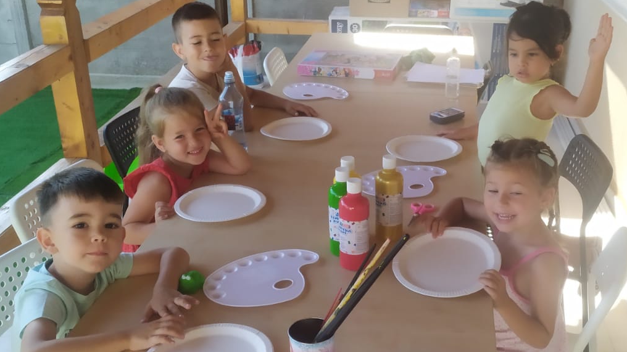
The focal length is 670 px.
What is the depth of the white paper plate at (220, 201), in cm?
170.6
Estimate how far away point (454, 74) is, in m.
2.537
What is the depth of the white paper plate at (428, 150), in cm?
205.5
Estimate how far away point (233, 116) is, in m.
2.186
